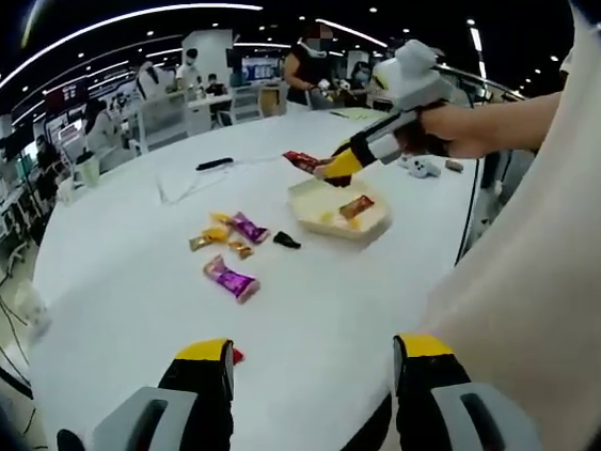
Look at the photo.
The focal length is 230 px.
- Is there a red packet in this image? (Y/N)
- Y
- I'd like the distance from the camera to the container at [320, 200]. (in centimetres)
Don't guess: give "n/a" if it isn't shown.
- Depth: 49.1cm.
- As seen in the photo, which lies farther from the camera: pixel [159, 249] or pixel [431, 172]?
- That would be pixel [431, 172].
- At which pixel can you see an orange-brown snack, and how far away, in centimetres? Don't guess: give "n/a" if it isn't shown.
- [356, 205], 46.0cm
